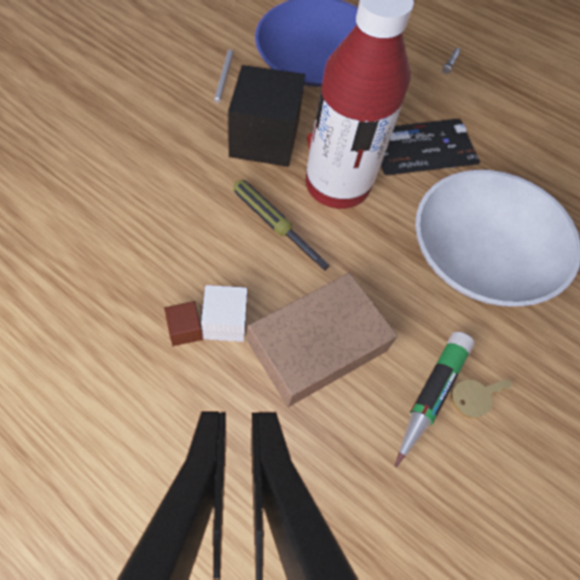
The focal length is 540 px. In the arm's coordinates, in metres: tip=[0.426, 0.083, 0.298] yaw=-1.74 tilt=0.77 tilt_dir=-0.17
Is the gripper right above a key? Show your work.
Key: pixel (475, 396)
Going straight down, the gripper lands at: (237, 511)
Gap right in the picture ~ 0.164 m
Gap up in the picture ~ 0.075 m
Picture right, in the arm's axes = (cos(yaw), sin(yaw)) = (cos(-1.74), sin(-1.74)) = (-0.168, -0.986)
Picture up, in the arm's axes = (-sin(yaw), cos(yaw)) = (0.986, -0.168)
Move = gap right * picture right + gap up * picture up = 0.164 * (-0.168, -0.986) + 0.075 * (0.986, -0.168) = (0.046, -0.174) m
Target = tip + move = (0.426, 0.083) + (0.046, -0.174) = (0.472, -0.091) m
Distance to move = sqrt(0.046**2 + (-0.174)**2) = 0.180 m
Lined up (within 0.02 m)? 0.180 >= 0.02, so no
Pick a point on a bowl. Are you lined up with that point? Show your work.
Bowl: pixel (498, 238)
Going straight down, the gripper lands at: (237, 511)
Gap right in the picture ~ 0.207 m
Gap up in the picture ~ 0.203 m
Picture right, in the arm's axes = (cos(yaw), sin(yaw)) = (cos(-1.74), sin(-1.74)) = (-0.168, -0.986)
Picture up, in the arm's axes = (-sin(yaw), cos(yaw)) = (0.986, -0.168)
Move = gap right * picture right + gap up * picture up = 0.207 * (-0.168, -0.986) + 0.203 * (0.986, -0.168) = (0.165, -0.238) m
Target = tip + move = (0.426, 0.083) + (0.165, -0.238) = (0.591, -0.155) m
Distance to move = sqrt(0.165**2 + (-0.238)**2) = 0.290 m
Lined up (within 0.02 m)? 0.290 >= 0.02, so no
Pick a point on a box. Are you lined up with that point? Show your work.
Box: pixel (319, 338)
Going straight down, the gripper lands at: (237, 511)
Gap right in the picture ~ 0.055 m
Gap up in the picture ~ 0.106 m
Picture right, in the arm's axes = (cos(yaw), sin(yaw)) = (cos(-1.74), sin(-1.74)) = (-0.168, -0.986)
Picture up, in the arm's axes = (-sin(yaw), cos(yaw)) = (0.986, -0.168)
Move = gap right * picture right + gap up * picture up = 0.055 * (-0.168, -0.986) + 0.106 * (0.986, -0.168) = (0.095, -0.072) m
Target = tip + move = (0.426, 0.083) + (0.095, -0.072) = (0.521, 0.011) m
Distance to move = sqrt(0.095**2 + (-0.072)**2) = 0.119 m
Lined up (within 0.02 m)? 0.119 >= 0.02, so no
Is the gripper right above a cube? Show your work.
Cube: pixel (183, 323)
Going straight down, the gripper lands at: (237, 511)
Gap right in the picture ~ -0.039 m
Gap up in the picture ~ 0.120 m
Picture right, in the arm's axes = (cos(yaw), sin(yaw)) = (cos(-1.74), sin(-1.74)) = (-0.168, -0.986)
Picture up, in the arm's axes = (-sin(yaw), cos(yaw)) = (0.986, -0.168)
Move = gap right * picture right + gap up * picture up = -0.039 * (-0.168, -0.986) + 0.120 * (0.986, -0.168) = (0.125, 0.018) m
Target = tip + move = (0.426, 0.083) + (0.125, 0.018) = (0.551, 0.101) m
Distance to move = sqrt(0.125**2 + 0.018**2) = 0.126 m
Lined up (within 0.02 m)? 0.126 >= 0.02, so no
